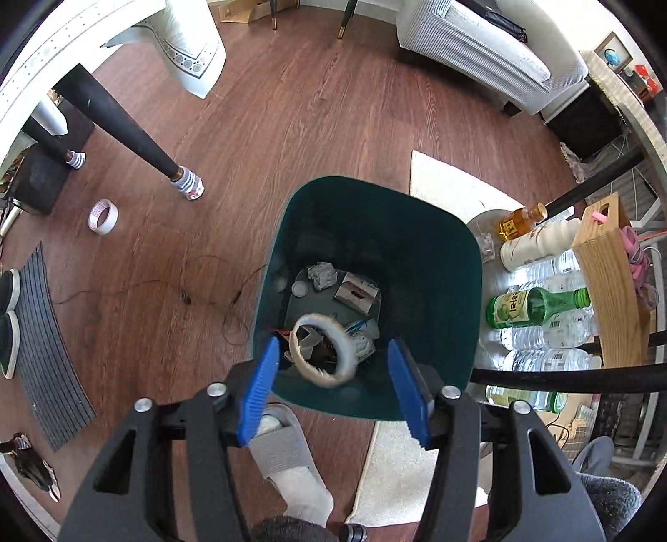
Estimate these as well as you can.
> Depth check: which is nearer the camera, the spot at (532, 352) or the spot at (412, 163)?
spot at (532, 352)
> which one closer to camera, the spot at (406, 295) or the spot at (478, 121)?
spot at (406, 295)
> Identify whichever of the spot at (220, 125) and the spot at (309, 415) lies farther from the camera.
spot at (220, 125)
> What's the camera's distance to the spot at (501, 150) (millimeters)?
705
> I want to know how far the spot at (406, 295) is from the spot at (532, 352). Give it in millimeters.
259
